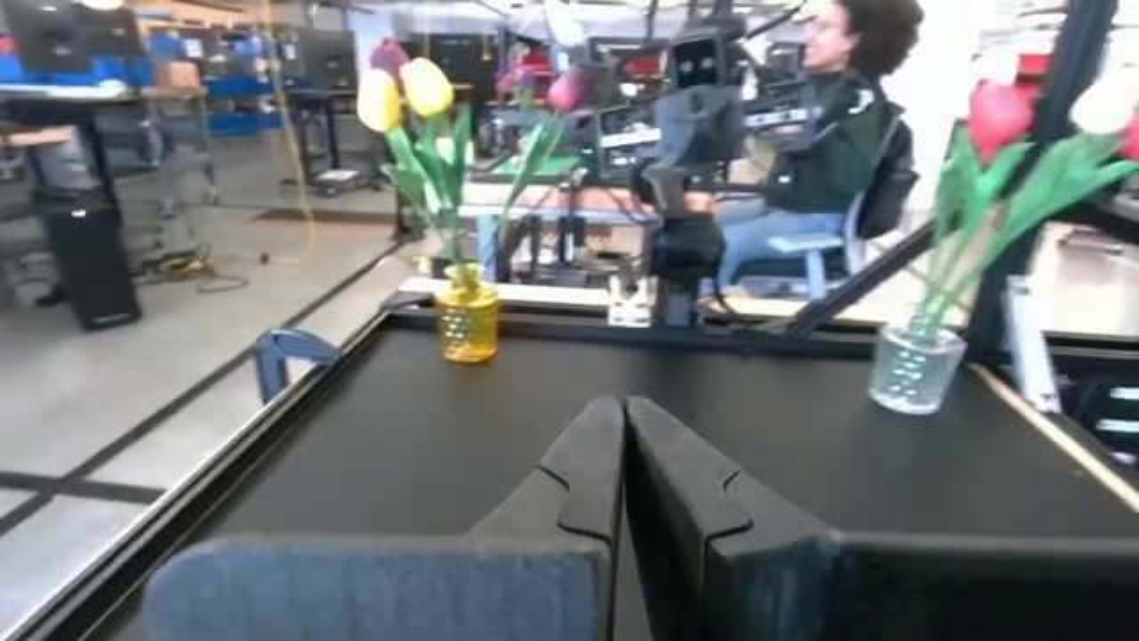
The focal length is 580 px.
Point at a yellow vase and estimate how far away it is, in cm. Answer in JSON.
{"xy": [465, 301], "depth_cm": 62.5}
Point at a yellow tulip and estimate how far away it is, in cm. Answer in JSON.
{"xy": [429, 89], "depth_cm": 48.2}
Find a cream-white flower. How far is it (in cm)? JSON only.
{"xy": [1100, 113], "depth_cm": 41.3}
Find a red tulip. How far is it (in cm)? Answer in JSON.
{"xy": [999, 105], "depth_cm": 37.9}
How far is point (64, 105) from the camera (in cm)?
331.5
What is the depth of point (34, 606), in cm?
32.7
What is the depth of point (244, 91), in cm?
465.4
